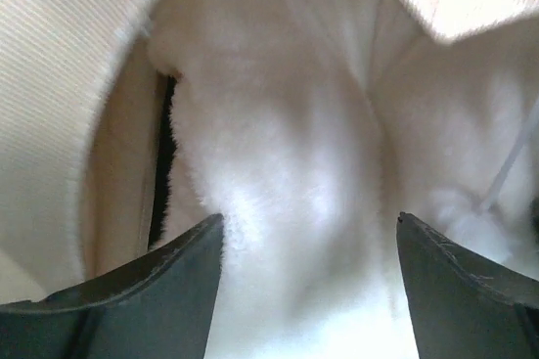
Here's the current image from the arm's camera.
fingertip approach offset of the white pom-pom at 460,222:
0.023 metres
